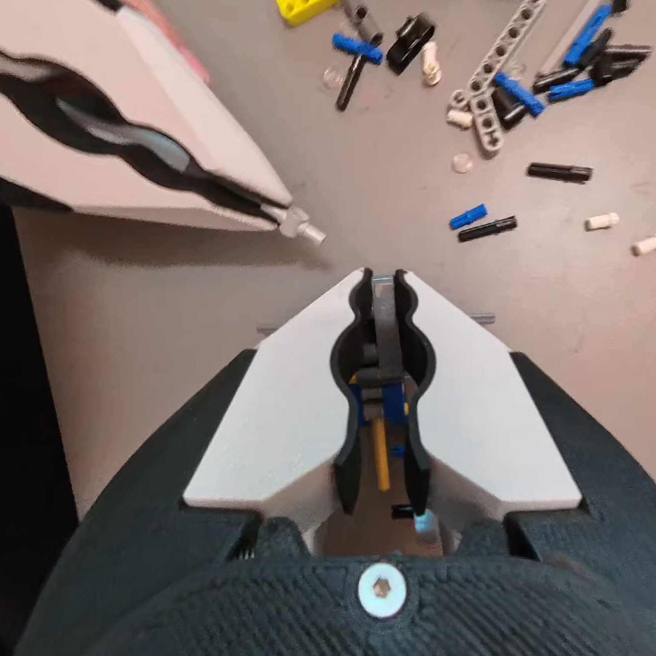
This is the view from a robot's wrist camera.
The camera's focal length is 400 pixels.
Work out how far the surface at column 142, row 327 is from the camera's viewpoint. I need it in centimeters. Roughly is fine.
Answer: It's roughly 23 centimeters from the lens.
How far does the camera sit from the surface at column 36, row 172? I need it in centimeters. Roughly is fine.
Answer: 14 centimeters from the camera.
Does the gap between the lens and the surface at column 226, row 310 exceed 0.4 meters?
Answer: No.
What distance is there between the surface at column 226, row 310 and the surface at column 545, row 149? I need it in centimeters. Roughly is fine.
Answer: About 16 centimeters, straight-line.
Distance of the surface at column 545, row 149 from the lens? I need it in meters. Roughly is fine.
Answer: Somewhere near 0.15 meters.
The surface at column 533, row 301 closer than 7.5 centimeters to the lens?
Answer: No.
